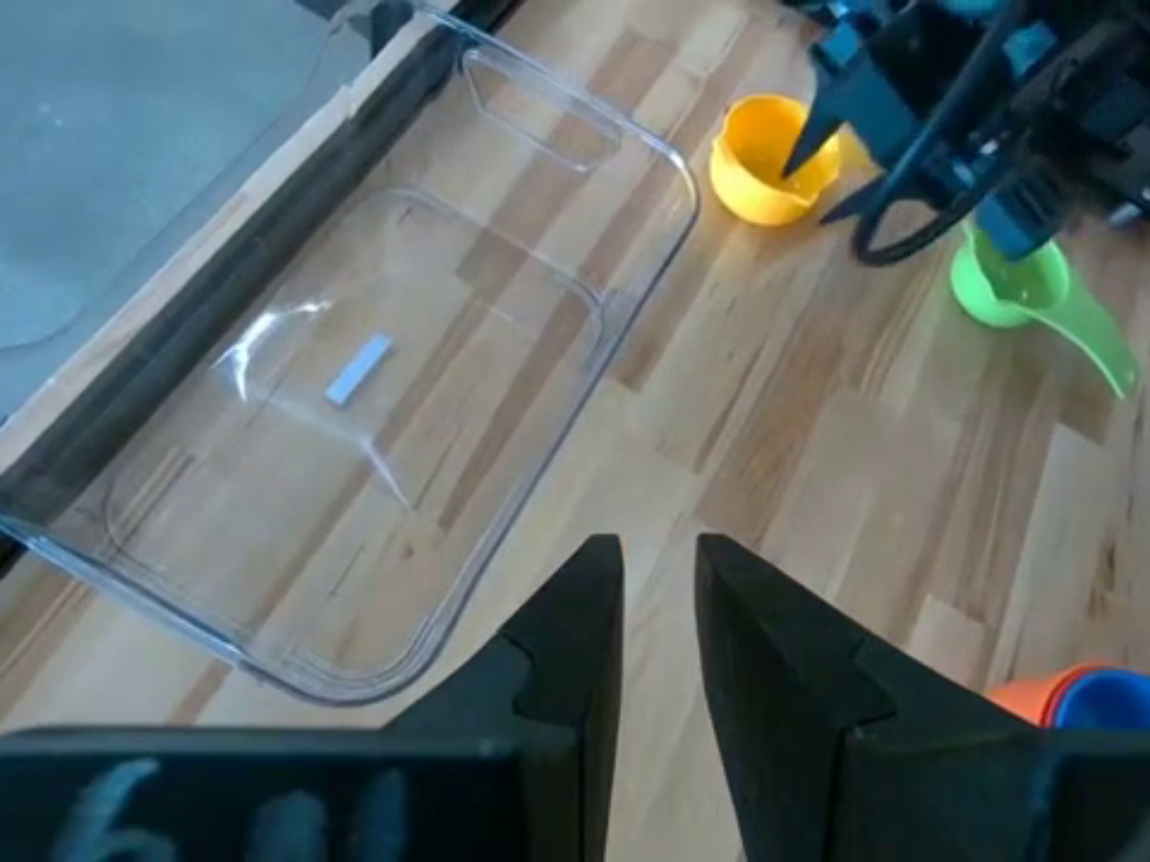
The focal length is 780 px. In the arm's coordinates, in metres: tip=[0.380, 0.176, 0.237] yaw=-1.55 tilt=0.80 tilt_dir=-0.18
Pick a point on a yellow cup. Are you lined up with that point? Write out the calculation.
Yellow cup: at (767, 199)
Spot straight below the gripper: (505, 722)
Gap right in the image ≈ 0.130 m
Gap up in the image ≈ 0.274 m
Image right, in the arm's axes = (cos(yaw), sin(yaw)) = (cos(-1.55), sin(-1.55)) = (0.021, -1.000)
Image up, in the arm's axes = (-sin(yaw), cos(yaw)) = (1.000, 0.021)
Move = gap right × image right + gap up × image up = 0.130 × (0.021, -1.000) + 0.274 × (1.000, 0.021) = (0.277, -0.124) m
Goal = tip + move = (0.380, 0.176) + (0.277, -0.124) = (0.657, 0.052) m
Distance to move = √(0.277² + (-0.124)²) = 0.303 m
Lined up (within 0.02 m)? 0.303 ≥ 0.02, so no
